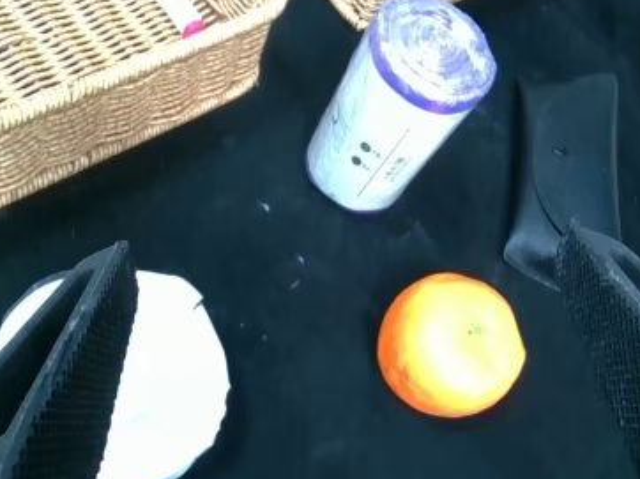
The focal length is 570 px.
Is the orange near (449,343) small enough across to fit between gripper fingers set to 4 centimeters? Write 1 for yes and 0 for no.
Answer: 0
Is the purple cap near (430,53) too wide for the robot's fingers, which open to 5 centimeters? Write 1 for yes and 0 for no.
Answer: 1
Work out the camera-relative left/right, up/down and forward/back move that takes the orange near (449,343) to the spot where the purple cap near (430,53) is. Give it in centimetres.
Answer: Left 1.4 centimeters, up 13.4 centimeters, back 2.0 centimeters.
